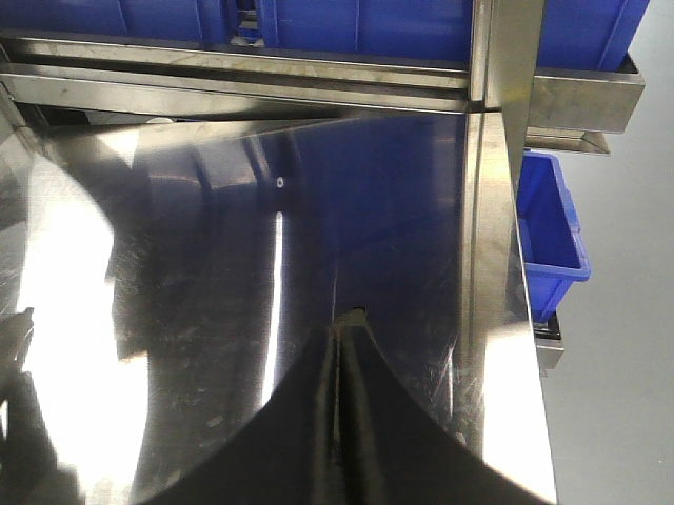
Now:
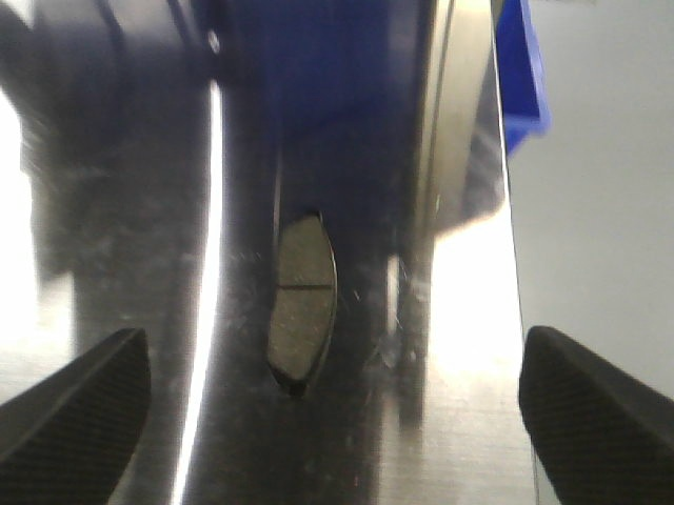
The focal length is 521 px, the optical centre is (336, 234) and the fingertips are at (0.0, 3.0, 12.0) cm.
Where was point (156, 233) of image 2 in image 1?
[230, 324]
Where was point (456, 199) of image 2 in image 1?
[487, 301]
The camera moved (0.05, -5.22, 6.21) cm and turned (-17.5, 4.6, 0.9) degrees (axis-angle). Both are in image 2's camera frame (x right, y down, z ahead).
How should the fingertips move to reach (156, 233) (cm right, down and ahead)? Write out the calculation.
Same point in image 1: (230, 324)
Lens distortion: small
Corrected for the turn = (230, 324) rotated by (17.5, -4.6, -0.9) degrees = (186, 166)
Parallax in y = 166 - 233 = -67 px
Pixels from centre = 166 - 234 = -68 px
Depth = (focal length × move down - pixels from centre × move ahead) / parallax = (521 × (-5.22) - (-68) × 6.21) / (-67) = (-2719.62 - (-422.28)) / (-67) = -2297.34 / (-67) = 34.3 cm
Right of the camera = (x - centre x) × depth / focal length = (156 - 336) × 34.3 / 521 = -11.9 cm
Down from the camera = (y - centre y) × depth / focal length = (233 - 234) × 34.3 / 521 = -0.1 cm
From the fingertips = (right, down, depth) - fingertips = (-11.9, -0.1, 34.3) - (0.0, 3.0, 12.0) = (-11.9, -3.1, 22.3) cm
If I closed now, would that point be between the fingertips? no
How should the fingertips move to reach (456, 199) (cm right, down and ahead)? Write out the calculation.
Same point in image 1: (487, 301)
Lens distortion: small
Corrected for the turn = (487, 301) rotated by (17.5, -4.6, -0.9) degrees = (443, 139)
Parallax in y = 139 - 199 = -60 px
Pixels from centre = 139 - 234 = -95 px
Depth = (focal length × move down - pixels from centre × move ahead) / parallax = (521 × (-5.22) - (-95) × 6.21) / (-60) = (-2719.62 - (-589.95)) / (-60) = -2129.67 / (-60) = 35.5 cm
Right of the camera = (x - centre x) × depth / focal length = (456 - 336) × 35.5 / 521 = 8.2 cm
Down from the camera = (y - centre y) × depth / focal length = (199 - 234) × 35.5 / 521 = -2.4 cm
From the fingertips = (right, down, depth) - fingertips = (8.2, -2.4, 35.5) - (0.0, 3.0, 12.0) = (8.2, -5.4, 23.5) cm
If I closed now, would that point be between the fingertips? no
